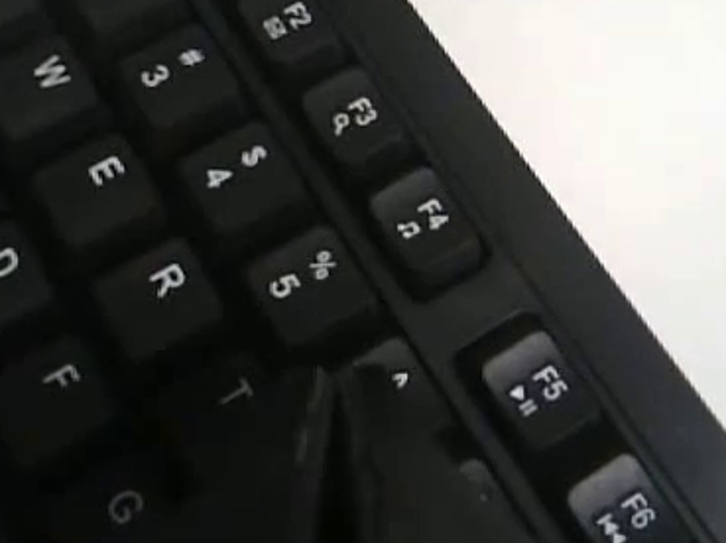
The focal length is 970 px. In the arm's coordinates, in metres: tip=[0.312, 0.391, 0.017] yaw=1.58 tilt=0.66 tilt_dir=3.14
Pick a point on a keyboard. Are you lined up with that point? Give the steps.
Keyboard: at (50, 180)
Spot straight below the gripper: (331, 489)
Gap right in the picture ≈ -0.042 m
Gap up in the picture ≈ 0.042 m
Picture right, in the arm's axes = (cos(yaw), sin(yaw)) = (cos(1.58), sin(1.58)) = (-0.009, 1.000)
Picture up, in the arm's axes = (-sin(yaw), cos(yaw)) = (-1.000, -0.009)
Move = gap right × picture right + gap up × picture up = -0.042 × (-0.009, 1.000) + 0.042 × (-1.000, -0.009) = (-0.042, -0.042) m
Goal = tip + move = (0.312, 0.391) + (-0.042, -0.042) = (0.270, 0.349) m
Distance to move = √((-0.042)² + (-0.042)²) = 0.059 m
Lined up (within 0.02 m)? 0.059 ≥ 0.02, so no
